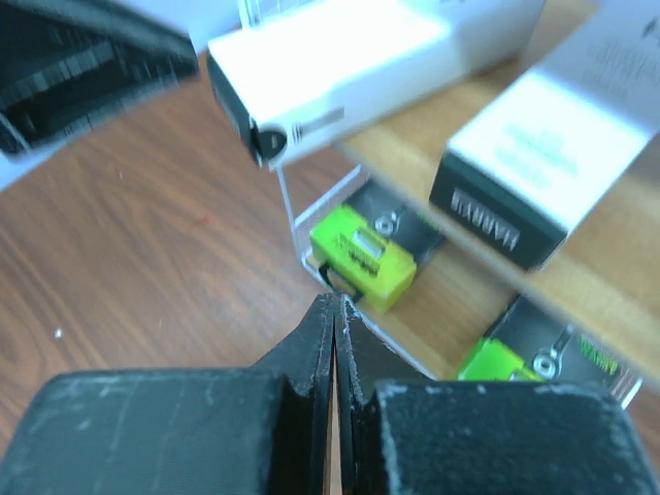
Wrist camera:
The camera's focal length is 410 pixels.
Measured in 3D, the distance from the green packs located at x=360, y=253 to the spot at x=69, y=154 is forty-two centimetres.
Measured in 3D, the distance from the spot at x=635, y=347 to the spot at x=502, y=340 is nineteen centimetres.
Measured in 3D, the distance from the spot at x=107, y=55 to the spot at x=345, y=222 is twenty-six centimetres.
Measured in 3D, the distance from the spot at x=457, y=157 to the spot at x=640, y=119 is eight centimetres.
